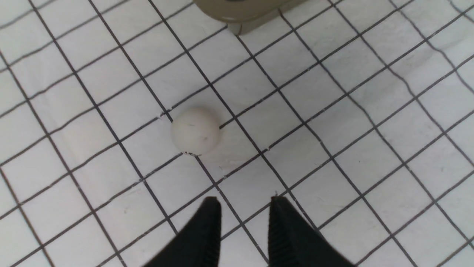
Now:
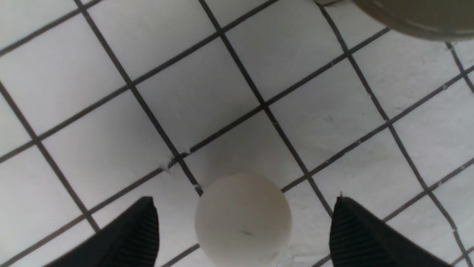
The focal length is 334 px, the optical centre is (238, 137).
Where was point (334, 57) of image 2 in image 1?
[246, 58]
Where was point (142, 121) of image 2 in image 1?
[148, 95]
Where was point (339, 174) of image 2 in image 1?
[252, 116]
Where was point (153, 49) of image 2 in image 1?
[153, 61]
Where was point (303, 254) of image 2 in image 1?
[234, 159]
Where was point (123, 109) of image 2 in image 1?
[138, 90]
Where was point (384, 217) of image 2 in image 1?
[279, 138]
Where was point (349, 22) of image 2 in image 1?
[253, 41]
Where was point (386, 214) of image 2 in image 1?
[280, 136]
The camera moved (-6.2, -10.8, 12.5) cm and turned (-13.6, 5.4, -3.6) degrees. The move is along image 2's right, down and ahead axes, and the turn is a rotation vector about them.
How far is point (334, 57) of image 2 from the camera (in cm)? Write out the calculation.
Same point in image 1: (246, 58)
Lens distortion: small
Without the rotation = (246, 58) rotated by (13.6, -5.4, 3.6) degrees = (222, -33)
Shift in x = 222 − 334 = -112 px
Pixels from centre = 222 − 238 = -16 px
Depth = (focal length × move right − pixels from centre × move ahead) / shift = (334 × (-6.2) − (-16) × 12.5) / (-112) = (-2070.8 − (-200)) / (-112) = -1870.8 / (-112) = 16.7 cm
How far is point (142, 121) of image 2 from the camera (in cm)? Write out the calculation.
Same point in image 1: (148, 95)
Lens distortion: small
Without the rotation = (148, 95) rotated by (13.6, -5.4, 3.6) degrees = (112, 0)
Shift in y = 0 − 121 = -121 px
Pixels from centre = 0 − 137 = -137 px
Depth = (focal length × move down − pixels from centre × move ahead) / shift = (334 × (-10.8) − (-137) × 12.5) / (-121) = (-3607.2 − (-1712.5)) / (-121) = -1894.7 / (-121) = 15.7 cm
